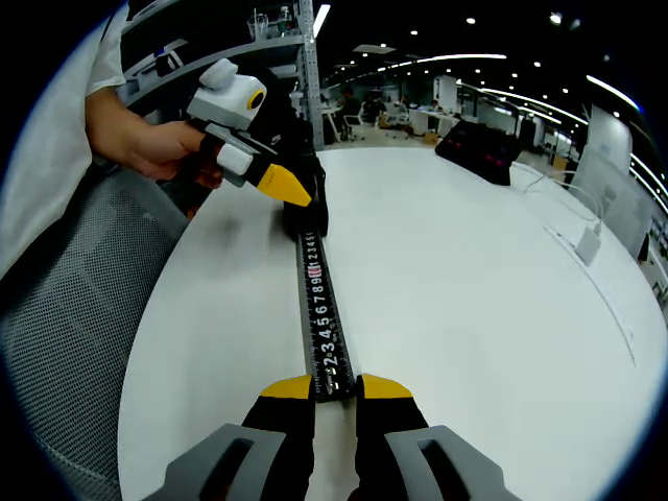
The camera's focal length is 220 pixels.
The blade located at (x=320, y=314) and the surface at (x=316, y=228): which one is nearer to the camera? Between the blade located at (x=320, y=314) and the surface at (x=316, y=228), the one that comes first in depth is the blade located at (x=320, y=314).
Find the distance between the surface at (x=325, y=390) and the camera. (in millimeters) Along the camera's viewing axis, the surface at (x=325, y=390) is 103 millimeters out.
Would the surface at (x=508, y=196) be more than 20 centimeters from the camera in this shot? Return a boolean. True
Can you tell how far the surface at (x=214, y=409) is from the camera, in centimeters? From the viewpoint of this photo, the surface at (x=214, y=409) is 10.5 centimeters away.
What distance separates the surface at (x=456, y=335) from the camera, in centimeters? Measured from the camera, the surface at (x=456, y=335) is 13.6 centimeters away.
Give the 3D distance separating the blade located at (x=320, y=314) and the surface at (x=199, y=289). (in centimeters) The blade located at (x=320, y=314) and the surface at (x=199, y=289) sit about 13.4 centimeters from each other.
